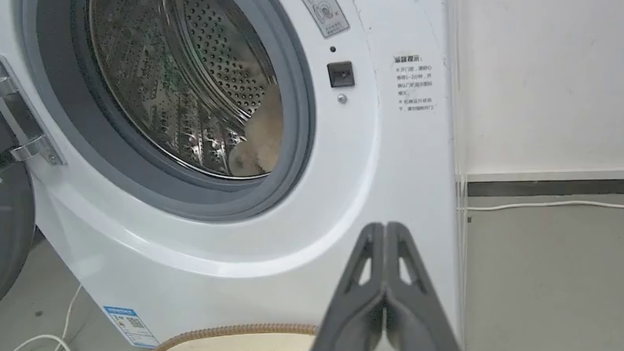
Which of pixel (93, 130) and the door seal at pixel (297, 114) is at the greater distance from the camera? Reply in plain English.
The farther one is pixel (93, 130).
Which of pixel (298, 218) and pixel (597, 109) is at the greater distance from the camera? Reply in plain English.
The farther one is pixel (597, 109).
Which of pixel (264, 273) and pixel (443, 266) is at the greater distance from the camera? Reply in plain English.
The farther one is pixel (264, 273).
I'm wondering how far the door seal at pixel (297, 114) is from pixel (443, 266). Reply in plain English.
Somewhere around 224 mm.
